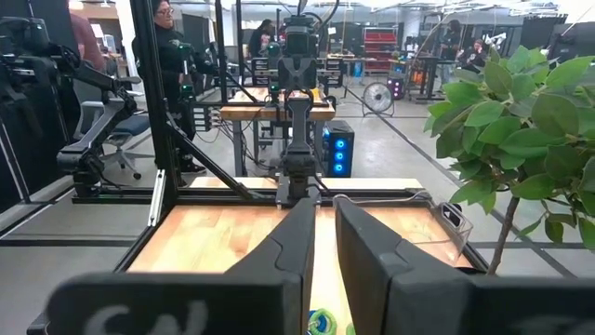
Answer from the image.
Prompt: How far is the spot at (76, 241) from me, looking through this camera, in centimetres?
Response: About 228.1 centimetres.

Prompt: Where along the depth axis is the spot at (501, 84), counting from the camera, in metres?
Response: About 0.283 metres.

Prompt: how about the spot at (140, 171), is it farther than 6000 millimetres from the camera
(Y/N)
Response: N.

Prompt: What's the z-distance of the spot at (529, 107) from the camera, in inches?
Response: About 10.6 inches.

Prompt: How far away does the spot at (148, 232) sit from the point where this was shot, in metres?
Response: About 0.743 metres.

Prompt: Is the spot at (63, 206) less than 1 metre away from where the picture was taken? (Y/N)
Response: N.

